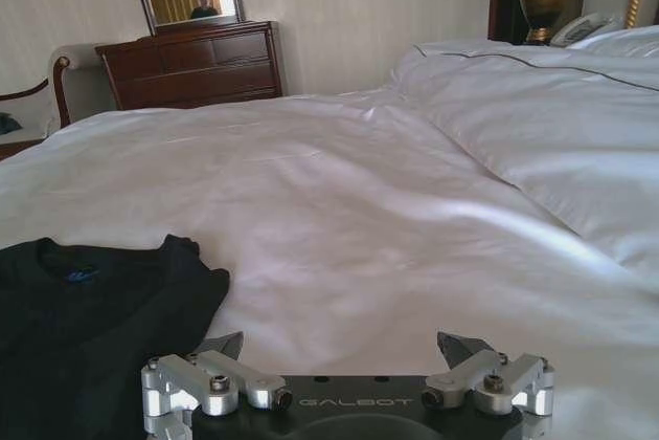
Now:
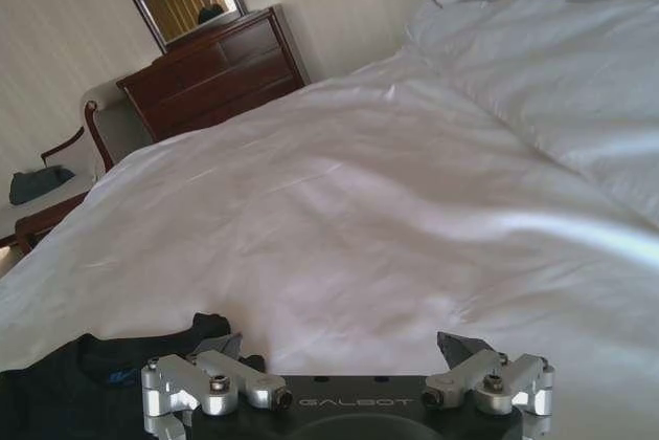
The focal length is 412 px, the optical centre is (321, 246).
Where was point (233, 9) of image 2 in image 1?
[230, 14]
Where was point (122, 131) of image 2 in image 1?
[88, 96]
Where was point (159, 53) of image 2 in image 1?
[147, 33]
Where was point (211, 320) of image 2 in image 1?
[182, 243]
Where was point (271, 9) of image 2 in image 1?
[268, 24]
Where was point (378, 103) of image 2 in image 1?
[357, 118]
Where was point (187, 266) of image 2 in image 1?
[159, 204]
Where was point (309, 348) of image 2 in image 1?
[272, 273]
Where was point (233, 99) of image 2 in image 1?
[211, 95]
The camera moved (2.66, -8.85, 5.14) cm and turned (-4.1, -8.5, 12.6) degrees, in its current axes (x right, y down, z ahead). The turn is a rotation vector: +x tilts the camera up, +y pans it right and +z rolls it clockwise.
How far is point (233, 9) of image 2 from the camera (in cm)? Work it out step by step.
Match in image 1: (230, 14)
Lens distortion: small
Corrected for the turn = (230, 14) rotated by (4.1, 8.5, -12.6) degrees = (238, 1)
Shift in y = 1 - 9 = -8 px, too small to triangulate
Depth by eye ≈ 285.2 cm
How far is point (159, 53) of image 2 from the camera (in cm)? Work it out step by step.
Match in image 1: (147, 33)
Lens distortion: small
Corrected for the turn = (147, 33) rotated by (4.1, 8.5, -12.6) degrees = (166, 44)
Shift in y = 44 - 53 = -9 px, too small to triangulate
Depth by eye ≈ 300.8 cm
